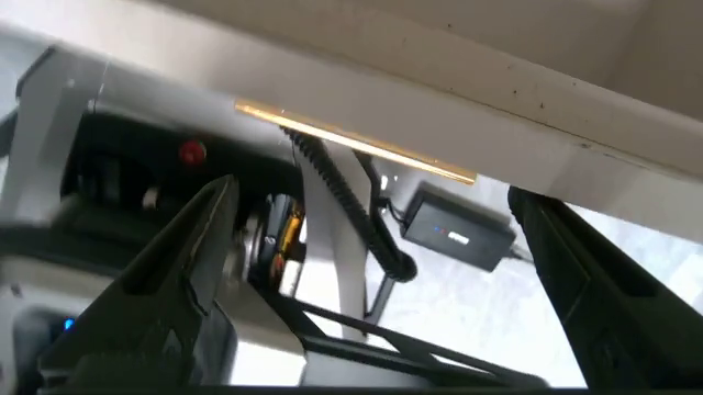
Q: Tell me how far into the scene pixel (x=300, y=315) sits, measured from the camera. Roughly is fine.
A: 27 centimeters.
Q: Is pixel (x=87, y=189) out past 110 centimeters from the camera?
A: Nope.
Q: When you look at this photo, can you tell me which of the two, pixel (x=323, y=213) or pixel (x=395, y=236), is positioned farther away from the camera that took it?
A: Pixel (x=395, y=236).
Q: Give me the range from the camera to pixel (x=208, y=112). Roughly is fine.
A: 41 centimeters.
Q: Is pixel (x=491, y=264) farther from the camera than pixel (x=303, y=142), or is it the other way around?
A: Pixel (x=491, y=264).
